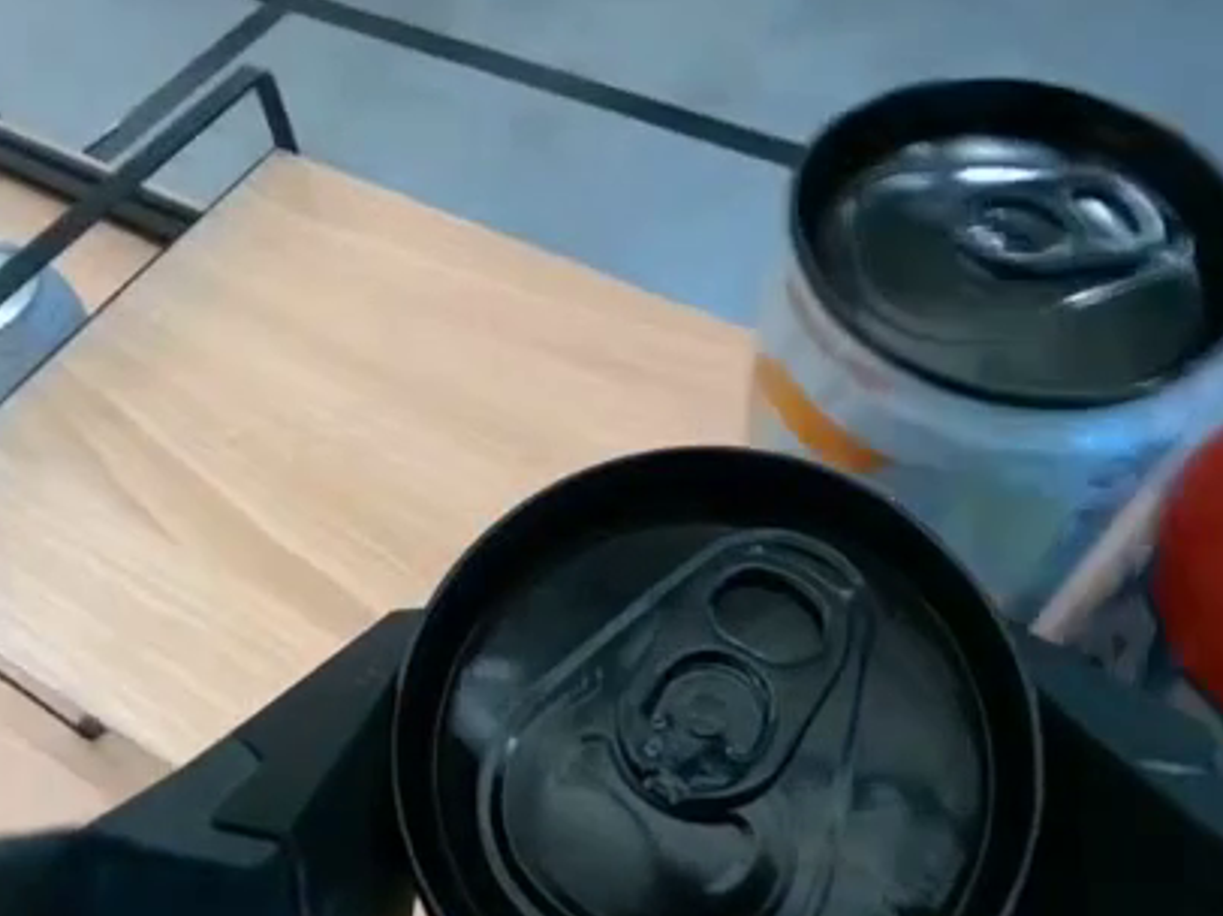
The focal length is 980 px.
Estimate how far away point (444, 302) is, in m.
0.321
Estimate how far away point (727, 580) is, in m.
0.090
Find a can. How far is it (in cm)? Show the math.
Position in the image: (1016, 287)
Edges: (797, 178), (1179, 430)
Span in pixels = √((1179 - 797)² + (430 - 178)²) = 458 px
Actual span ≈ 5.6 cm
Depth = focal length × actual span / span in pixels = 980 × 5.6 / 458 = 12.0 cm
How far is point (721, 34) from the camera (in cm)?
202.4
